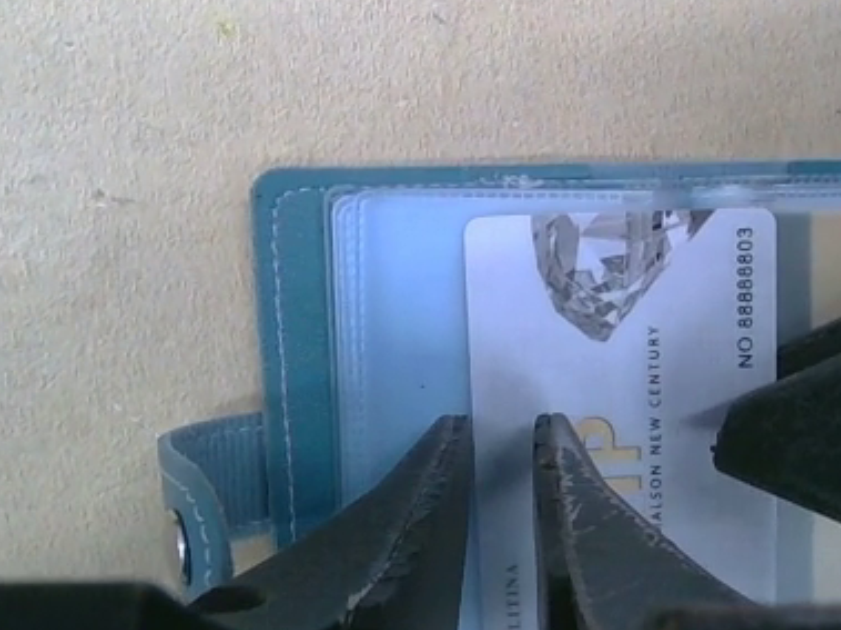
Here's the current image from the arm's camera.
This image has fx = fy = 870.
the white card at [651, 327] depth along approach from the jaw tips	0.7 inches
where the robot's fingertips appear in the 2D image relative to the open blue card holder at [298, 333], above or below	below
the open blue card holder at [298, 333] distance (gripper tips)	1.5 inches
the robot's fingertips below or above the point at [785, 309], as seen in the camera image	below
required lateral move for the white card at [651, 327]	right
